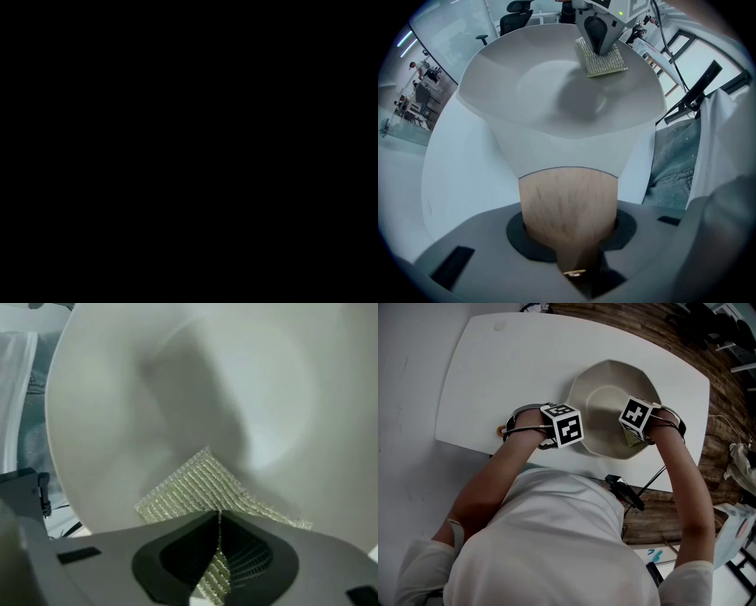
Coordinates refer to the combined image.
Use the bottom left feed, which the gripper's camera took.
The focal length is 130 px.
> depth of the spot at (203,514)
About 99 mm
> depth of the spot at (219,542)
About 100 mm
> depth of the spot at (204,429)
About 132 mm
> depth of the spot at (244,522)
About 77 mm
